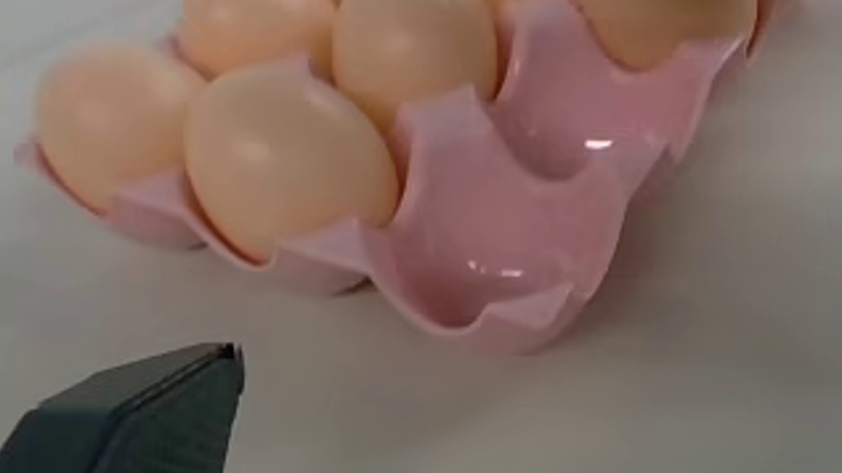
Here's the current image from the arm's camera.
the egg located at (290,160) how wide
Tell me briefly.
In reality, the egg located at (290,160) is 4 cm wide.

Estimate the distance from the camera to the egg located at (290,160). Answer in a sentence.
The egg located at (290,160) lies at roughly 19 cm from the camera.

